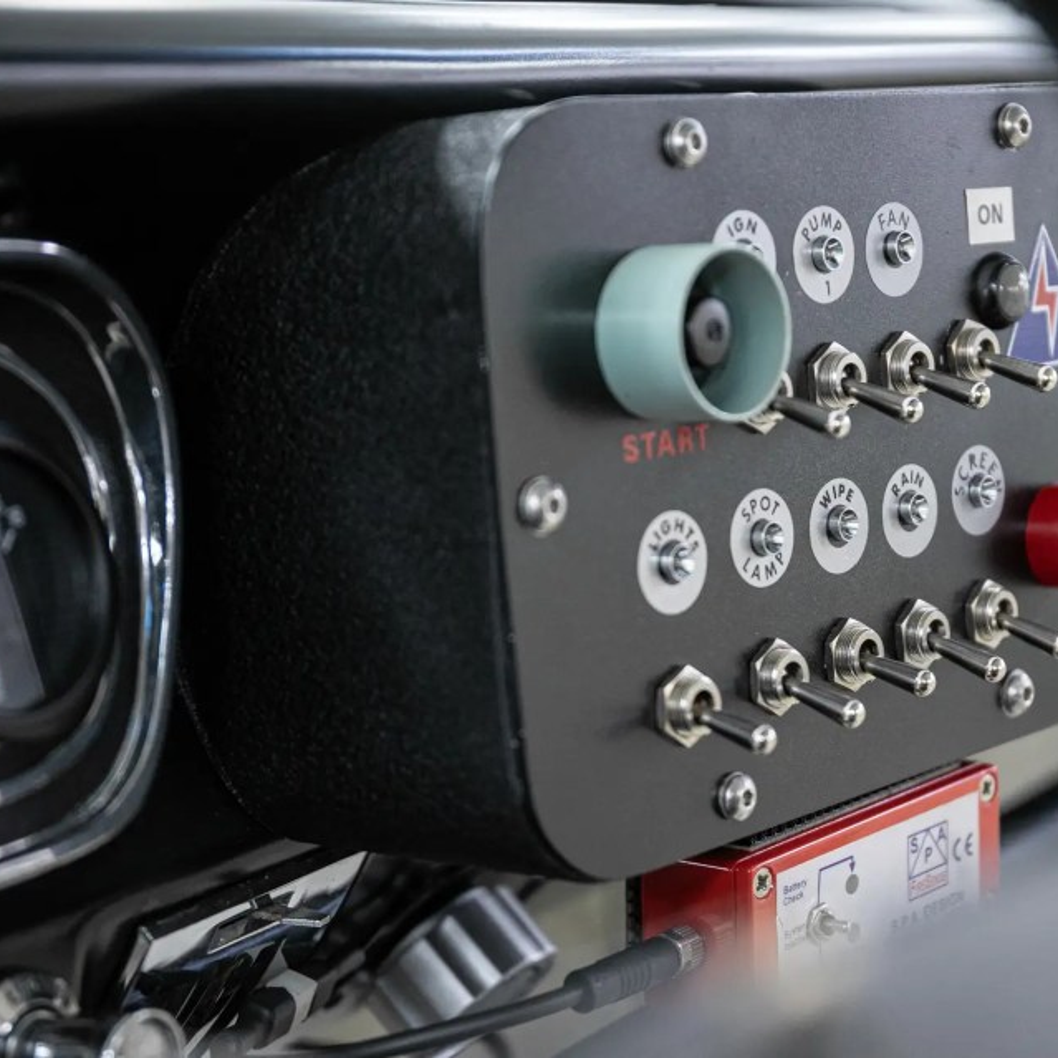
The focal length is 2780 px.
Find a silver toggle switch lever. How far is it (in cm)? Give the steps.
Position in the image: (990, 358)
Endpoints: (947, 340), (1055, 384)
Size in the image = sqrt((1055 - 947)^2 + (384 - 340)^2) = 117 px
True size ≈ 2.6 cm
Distance = focal length * true size / size in the image = 2780 * 2.6 / 117 = 61.8 cm
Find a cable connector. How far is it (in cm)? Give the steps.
Position in the image: (638, 967)
Endpoints: (572, 1007), (702, 941)
Size in the image = sqrt((702 - 572)^2 + (1007 - 941)^2) = 146 px
True size ≈ 3.3 cm
Distance = focal length * true size / size in the image = 2780 * 3.3 / 146 = 62.8 cm
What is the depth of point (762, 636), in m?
0.594
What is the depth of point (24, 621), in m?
0.547
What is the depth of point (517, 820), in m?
0.546
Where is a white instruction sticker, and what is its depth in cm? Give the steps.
Position in the image: (881, 884)
Endpoints: (777, 939), (979, 835)
Size in the image = sqrt((979 - 777)^2 + (939 - 835)^2) = 227 px
True size ≈ 5.4 cm
Distance = focal length * true size / size in the image = 2780 * 5.4 / 227 = 66.1 cm
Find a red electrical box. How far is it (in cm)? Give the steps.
Position in the image: (836, 876)
Endpoints: (641, 932), (999, 827)
Size in the image = sqrt((999 - 641)^2 + (932 - 827)^2) = 373 px
True size ≈ 8.8 cm
Distance = focal length * true size / size in the image = 2780 * 8.8 / 373 = 65.6 cm
